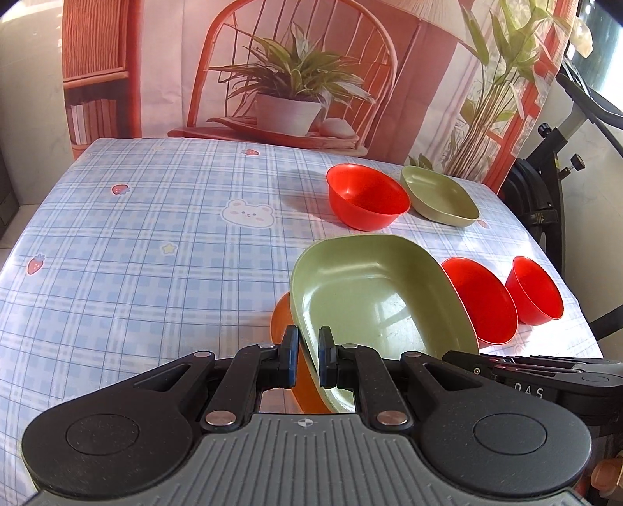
Locate a green square plate and estimate the distance from the camera (cm). Return JSON.
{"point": [373, 295], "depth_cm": 22}
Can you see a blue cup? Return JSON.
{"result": false}
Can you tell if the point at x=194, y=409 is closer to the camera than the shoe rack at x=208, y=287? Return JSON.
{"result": null}
Where in the image can you see the printed backdrop? Return JSON.
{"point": [288, 70]}
Judge whether the blue plaid cloth at x=155, y=241 lies more than 40 centimeters away from the camera. Return JSON.
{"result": false}
